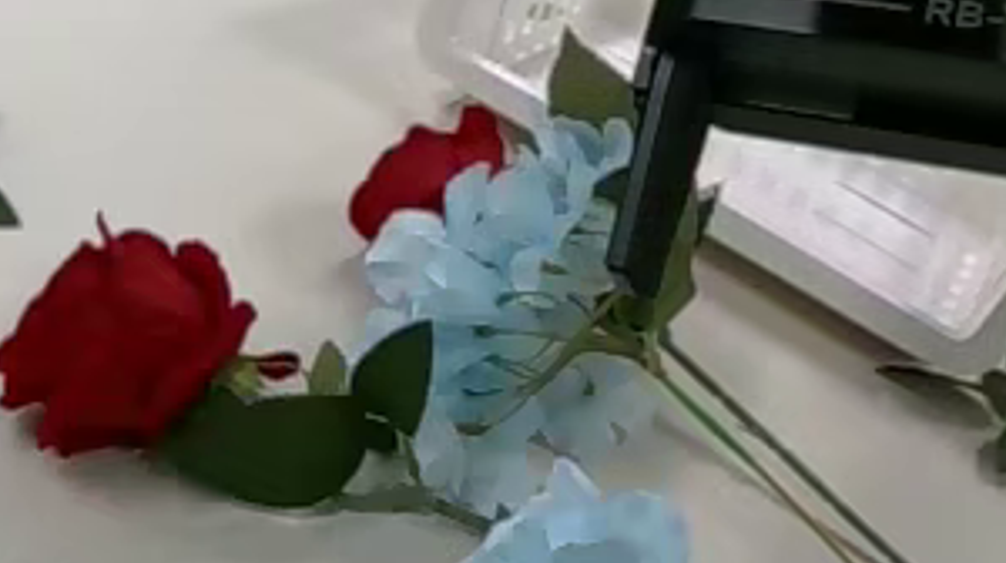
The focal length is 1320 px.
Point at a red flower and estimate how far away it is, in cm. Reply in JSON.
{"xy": [125, 336], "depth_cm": 40.7}
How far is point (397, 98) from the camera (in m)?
0.733
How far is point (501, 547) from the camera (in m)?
0.399
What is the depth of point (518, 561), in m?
0.385
